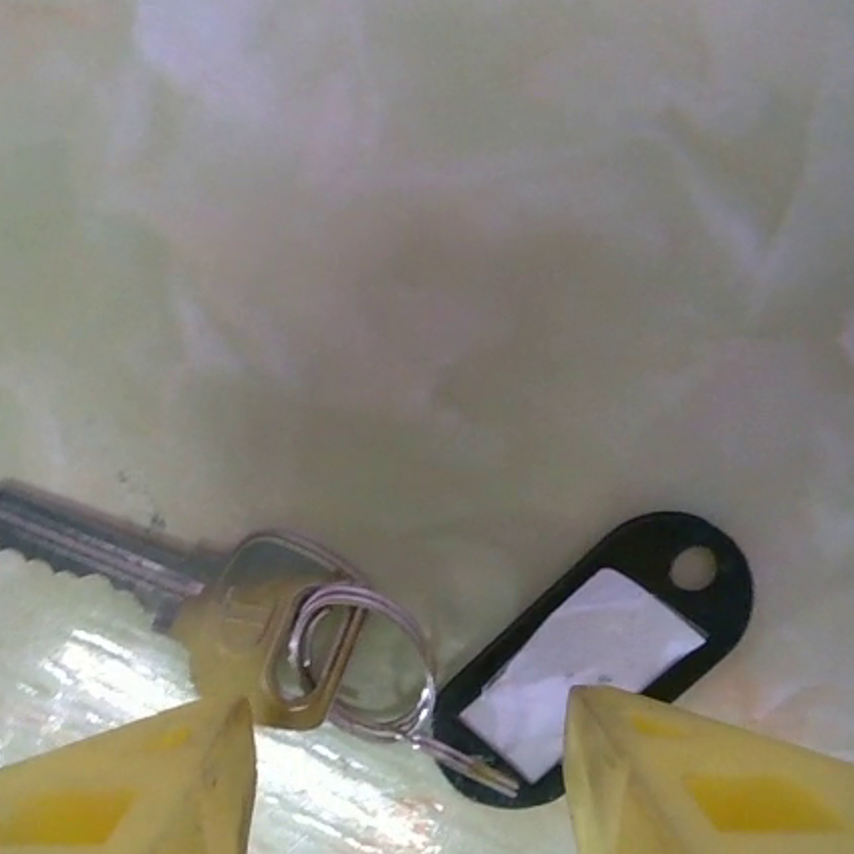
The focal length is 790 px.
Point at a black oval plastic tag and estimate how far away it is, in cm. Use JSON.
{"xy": [599, 659], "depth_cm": 10.1}
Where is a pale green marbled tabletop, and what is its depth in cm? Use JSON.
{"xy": [550, 240], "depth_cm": 9.4}
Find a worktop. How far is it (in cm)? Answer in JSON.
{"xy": [351, 178], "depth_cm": 9.4}
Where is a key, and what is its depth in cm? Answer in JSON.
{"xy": [148, 564], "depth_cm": 10.4}
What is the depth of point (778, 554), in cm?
9.9
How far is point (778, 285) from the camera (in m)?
0.09
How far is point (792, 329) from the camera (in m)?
0.09
